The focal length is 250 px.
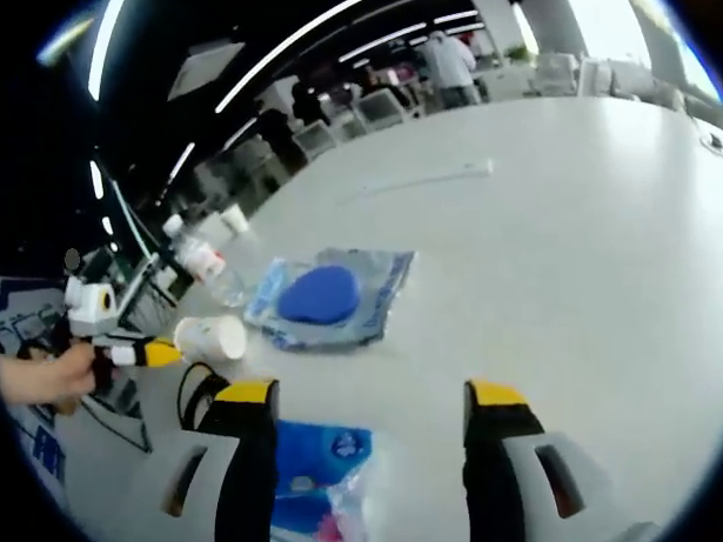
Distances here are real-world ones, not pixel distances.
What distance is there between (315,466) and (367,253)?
21.5 cm

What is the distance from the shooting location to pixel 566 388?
101mm

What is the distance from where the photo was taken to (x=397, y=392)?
0.528ft

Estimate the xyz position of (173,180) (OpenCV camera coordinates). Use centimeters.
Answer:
(-354.7, -170.8, 346.3)

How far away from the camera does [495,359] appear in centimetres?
14.3

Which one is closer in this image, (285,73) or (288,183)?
(288,183)

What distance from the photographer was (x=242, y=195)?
4196 mm

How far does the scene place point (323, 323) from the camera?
0.24m

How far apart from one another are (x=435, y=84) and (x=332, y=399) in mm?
2832

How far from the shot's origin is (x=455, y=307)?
189 mm

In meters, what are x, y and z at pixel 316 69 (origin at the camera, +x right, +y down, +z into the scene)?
(-0.650, -2.836, 2.621)

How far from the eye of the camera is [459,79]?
178.9 centimetres

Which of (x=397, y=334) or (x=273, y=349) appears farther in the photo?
(x=273, y=349)

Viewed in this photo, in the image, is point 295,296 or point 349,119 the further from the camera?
point 349,119

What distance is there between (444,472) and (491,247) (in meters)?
0.20

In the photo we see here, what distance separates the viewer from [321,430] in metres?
0.15

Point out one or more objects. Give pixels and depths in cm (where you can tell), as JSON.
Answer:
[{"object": "table", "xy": [591, 234]}, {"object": "glossy blue packet", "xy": [319, 467], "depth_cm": 12.7}]

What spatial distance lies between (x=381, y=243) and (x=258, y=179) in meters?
4.55
